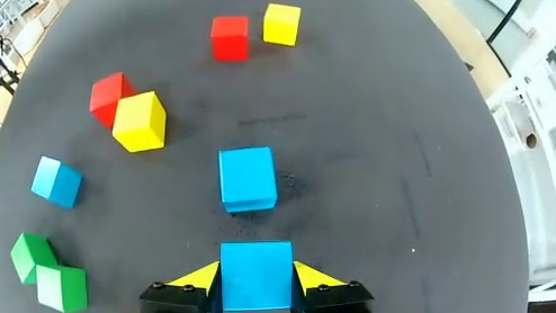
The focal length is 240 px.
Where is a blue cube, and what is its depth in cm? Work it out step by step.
Location: (247, 170)
Edge pixels: (220, 182), (274, 176)
Apparent span = √((274 - 220)² + (182 - 176)²) = 54 px
Real span ≈ 2.9 cm
Depth = focal length × real span / apparent span = 240 × 2.9 / 54 = 12.9 cm
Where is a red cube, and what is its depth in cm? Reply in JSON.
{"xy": [229, 34], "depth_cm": 16.8}
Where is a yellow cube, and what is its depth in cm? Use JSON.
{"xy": [139, 127], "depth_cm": 13.8}
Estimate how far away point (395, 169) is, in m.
0.167
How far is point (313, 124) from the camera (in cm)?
17.6
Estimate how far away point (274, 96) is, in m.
0.182
